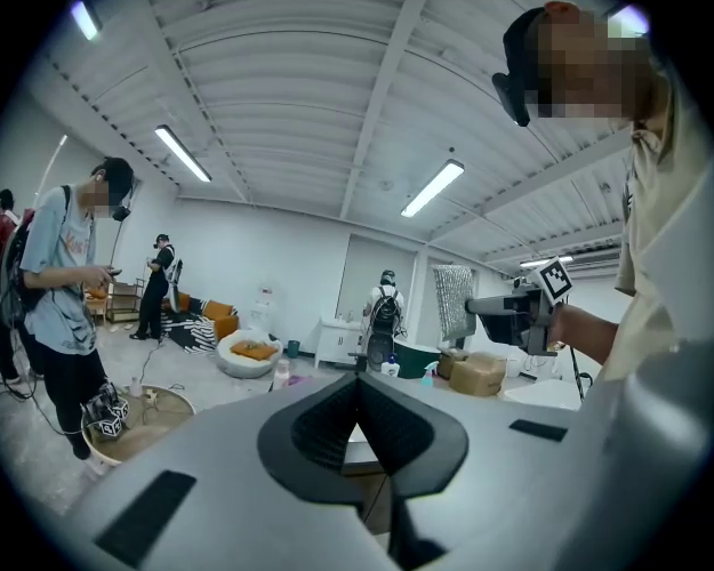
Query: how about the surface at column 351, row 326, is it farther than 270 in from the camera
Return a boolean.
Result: false
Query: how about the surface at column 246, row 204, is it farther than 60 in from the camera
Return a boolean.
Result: true
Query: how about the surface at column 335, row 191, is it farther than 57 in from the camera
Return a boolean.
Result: true
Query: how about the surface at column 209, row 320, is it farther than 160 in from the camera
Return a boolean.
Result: false
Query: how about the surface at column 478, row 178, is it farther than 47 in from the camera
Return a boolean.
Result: true
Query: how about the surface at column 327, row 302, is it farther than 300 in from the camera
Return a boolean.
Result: false
